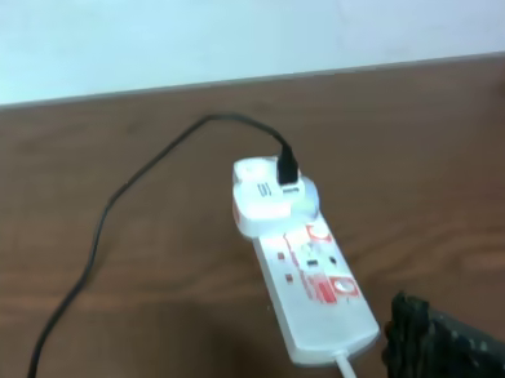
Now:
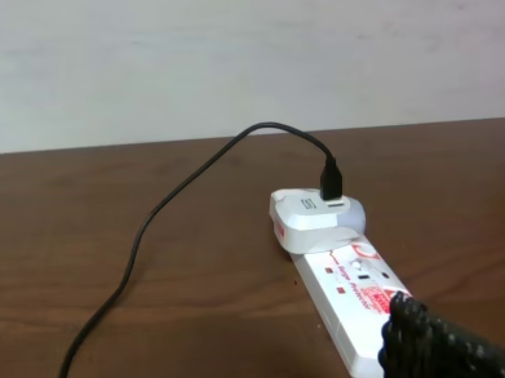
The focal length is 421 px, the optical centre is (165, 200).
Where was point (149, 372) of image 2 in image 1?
[111, 360]
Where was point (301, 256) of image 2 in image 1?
[256, 239]
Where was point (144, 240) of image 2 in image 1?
[109, 216]
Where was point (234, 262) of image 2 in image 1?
[195, 240]
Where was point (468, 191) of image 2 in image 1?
[431, 151]
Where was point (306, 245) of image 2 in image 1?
[261, 230]
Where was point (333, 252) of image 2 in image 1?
[287, 234]
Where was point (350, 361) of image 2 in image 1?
[291, 349]
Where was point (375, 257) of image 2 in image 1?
[326, 238]
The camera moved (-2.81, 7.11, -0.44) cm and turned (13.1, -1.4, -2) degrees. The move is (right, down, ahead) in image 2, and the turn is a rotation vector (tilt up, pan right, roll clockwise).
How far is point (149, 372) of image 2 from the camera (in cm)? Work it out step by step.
Match in image 1: (111, 360)
Lens distortion: small
Corrected for the turn = (111, 360) rotated by (-13.1, 1.4, 2) degrees = (107, 480)
Disparity in y = 480 - 372 = 108 px
Pixels from centre = 480 - 200 = 280 px
Depth = (focal length * move down - pixels from centre * move ahead) / disparity = (421 * 7.11 - 280 * (-0.44)) / 108 = (2993.31 - (-123.2)) / 108 = 3116.51 / 108 = 28.9 cm
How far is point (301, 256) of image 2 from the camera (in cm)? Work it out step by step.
Match in image 1: (256, 239)
Lens distortion: small
Corrected for the turn = (256, 239) rotated by (-13.1, 1.4, 2) degrees = (269, 344)
Disparity in y = 344 - 256 = 88 px
Pixels from centre = 344 - 200 = 144 px
Depth = (focal length * move down - pixels from centre * move ahead) / disparity = (421 * 7.11 - 144 * (-0.44)) / 88 = (2993.31 - (-63.36)) / 88 = 3056.67 / 88 = 34.7 cm
